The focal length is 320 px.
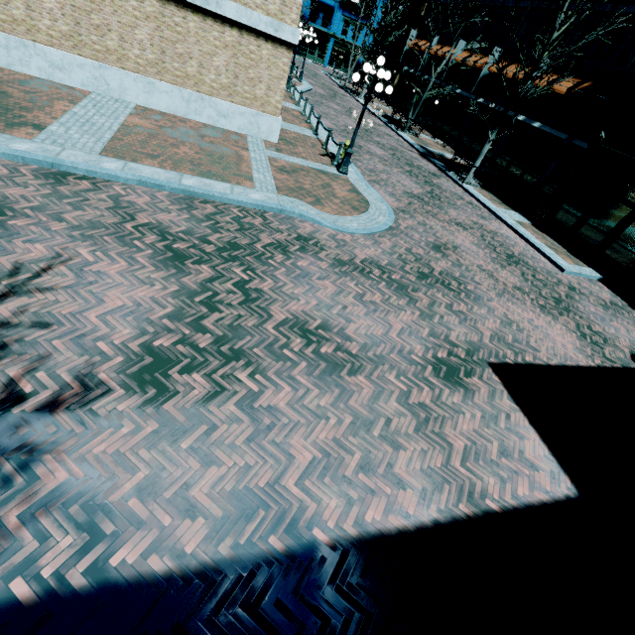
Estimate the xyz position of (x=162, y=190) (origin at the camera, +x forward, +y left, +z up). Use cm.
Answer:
(755, 369, 301)

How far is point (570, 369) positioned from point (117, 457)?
29.4ft

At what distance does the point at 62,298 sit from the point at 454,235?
11.6 m

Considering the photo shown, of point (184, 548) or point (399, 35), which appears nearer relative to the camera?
point (184, 548)

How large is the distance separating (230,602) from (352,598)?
46.0 inches

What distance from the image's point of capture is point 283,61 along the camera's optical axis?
1104 centimetres

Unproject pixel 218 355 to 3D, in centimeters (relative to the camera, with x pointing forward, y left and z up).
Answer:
(466, 145, -56)

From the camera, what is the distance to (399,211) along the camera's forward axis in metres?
11.7

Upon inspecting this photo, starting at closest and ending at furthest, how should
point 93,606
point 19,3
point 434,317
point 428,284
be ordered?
point 93,606 → point 434,317 → point 428,284 → point 19,3

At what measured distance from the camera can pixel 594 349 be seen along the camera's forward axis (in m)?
8.52

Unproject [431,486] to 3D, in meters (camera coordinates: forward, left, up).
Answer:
(4.20, -1.50, -2.24)

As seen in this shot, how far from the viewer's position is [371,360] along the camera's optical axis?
220 inches

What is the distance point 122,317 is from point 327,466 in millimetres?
3581

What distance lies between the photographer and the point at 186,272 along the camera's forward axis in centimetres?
575

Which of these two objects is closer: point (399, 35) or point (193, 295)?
point (193, 295)

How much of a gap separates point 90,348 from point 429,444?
485 centimetres

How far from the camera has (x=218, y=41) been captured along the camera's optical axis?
10.4 metres

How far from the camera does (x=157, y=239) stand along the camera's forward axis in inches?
243

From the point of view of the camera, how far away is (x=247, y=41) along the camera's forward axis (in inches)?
413

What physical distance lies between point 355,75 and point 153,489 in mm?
12241

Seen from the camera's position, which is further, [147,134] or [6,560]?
[147,134]

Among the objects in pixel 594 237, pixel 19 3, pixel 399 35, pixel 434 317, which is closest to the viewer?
pixel 434 317

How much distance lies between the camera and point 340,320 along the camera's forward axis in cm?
610
